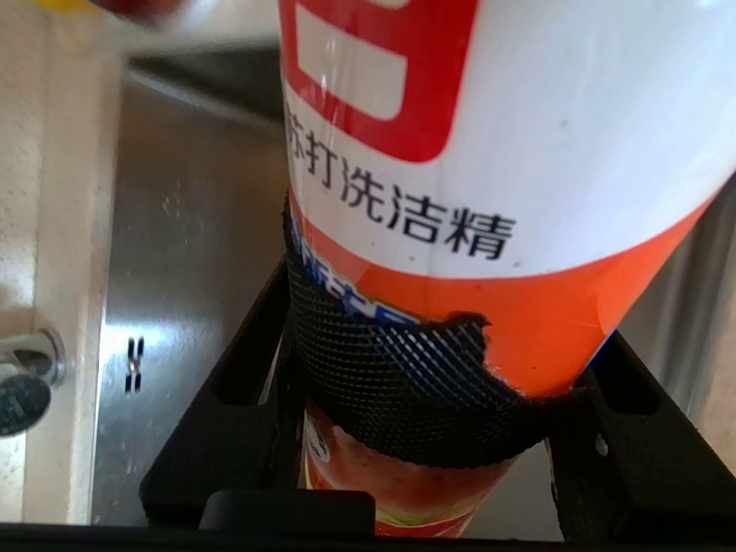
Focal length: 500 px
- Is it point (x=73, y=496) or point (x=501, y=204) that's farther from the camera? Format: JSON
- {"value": "point (x=73, y=496)"}
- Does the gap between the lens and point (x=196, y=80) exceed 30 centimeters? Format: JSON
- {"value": true}
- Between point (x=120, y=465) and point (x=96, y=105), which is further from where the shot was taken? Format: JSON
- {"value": "point (x=120, y=465)"}
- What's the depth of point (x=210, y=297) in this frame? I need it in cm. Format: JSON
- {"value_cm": 49.1}
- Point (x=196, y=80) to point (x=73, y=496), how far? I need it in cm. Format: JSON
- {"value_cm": 36.0}
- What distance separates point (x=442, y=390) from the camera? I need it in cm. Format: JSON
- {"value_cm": 7.8}
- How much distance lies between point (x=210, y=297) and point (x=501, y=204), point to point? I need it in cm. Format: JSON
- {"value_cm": 46.8}
